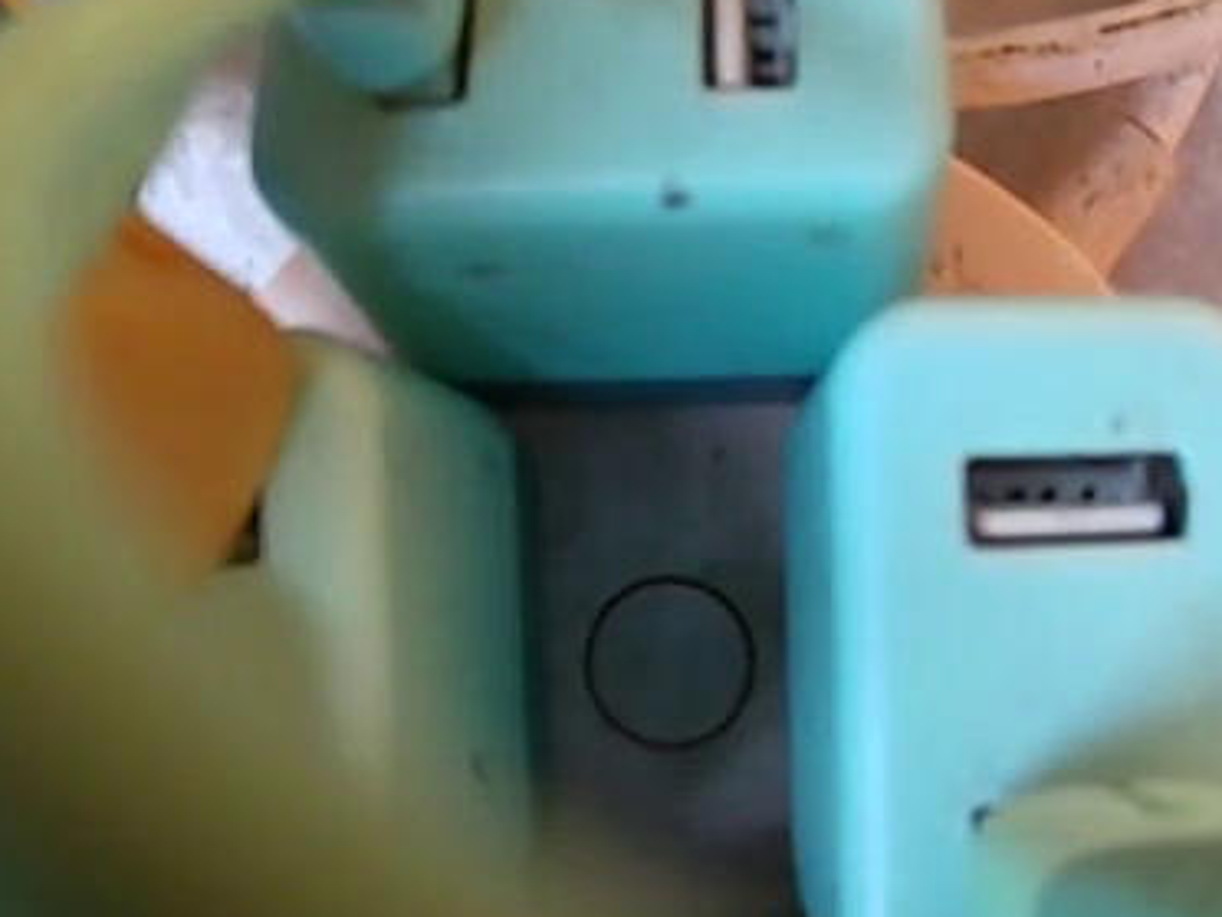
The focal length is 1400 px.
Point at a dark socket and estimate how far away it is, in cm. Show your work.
Location: (675, 645)
Edges: (670, 576), (670, 751)
Span in pixels = 751 − 576 = 175 px
Actual span ≈ 1.4 cm
Depth = focal length × actual span / span in pixels = 1400 × 1.4 / 175 = 11.2 cm
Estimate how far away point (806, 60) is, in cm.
7.8
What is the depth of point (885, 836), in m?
0.077
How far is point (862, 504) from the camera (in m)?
0.078
